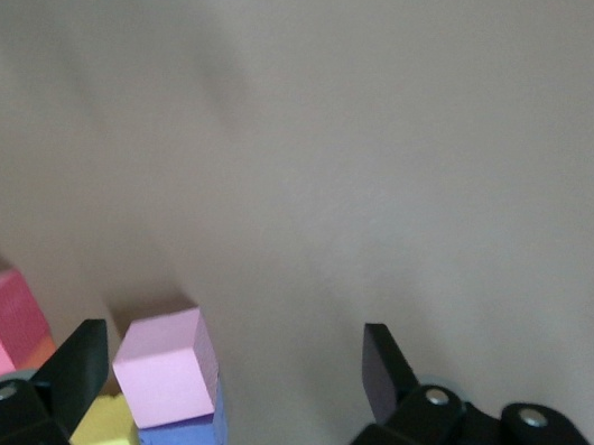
left or right of the jaws: the light blue block at (209, 428)
Left

The pale yellow block at (107, 425): lateral and vertical shift needed to align the TCP? A rough figure will do.
12cm to the left and 16cm down

Robot, how far up or down in your own frame do you need to shift to line up with the small pink foam block at (166, 363)? A rough figure will do.
9cm down

Going 12cm along the direction the fingers point: short of the light blue block at (209, 428) still? Write 1 for yes and 0 for no.
1

Does the small pink foam block at (166, 363) lie left or right of the jaws?
Left

